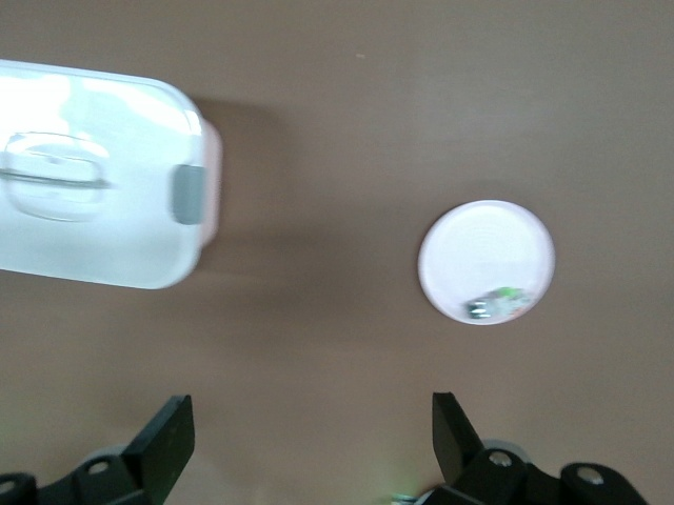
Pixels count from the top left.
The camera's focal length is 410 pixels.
the round white plate camera range (cm) = 59.4
the round white plate width (real) (cm) = 19.4
